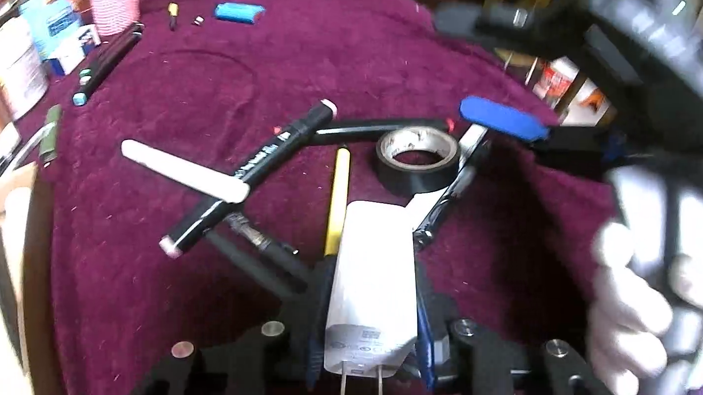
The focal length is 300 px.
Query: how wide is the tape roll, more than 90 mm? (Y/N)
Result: N.
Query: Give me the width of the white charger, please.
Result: Somewhere near 26 mm.
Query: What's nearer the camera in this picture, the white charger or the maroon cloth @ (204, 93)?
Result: It looks like the white charger is nearer.
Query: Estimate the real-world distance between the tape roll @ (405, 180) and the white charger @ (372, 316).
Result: That's roughly 119 mm.
